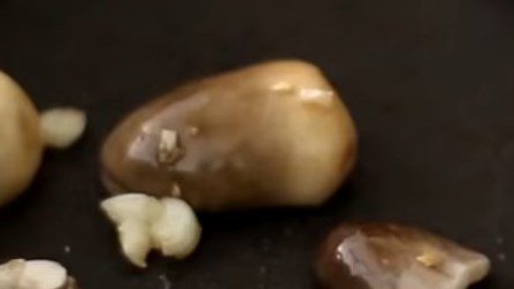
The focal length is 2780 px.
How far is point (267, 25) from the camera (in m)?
0.420
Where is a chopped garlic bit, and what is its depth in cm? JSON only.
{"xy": [152, 226], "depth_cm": 38.8}
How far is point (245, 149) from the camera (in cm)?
38.6
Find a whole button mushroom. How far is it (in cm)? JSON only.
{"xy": [237, 142], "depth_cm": 38.6}
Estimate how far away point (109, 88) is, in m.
0.411
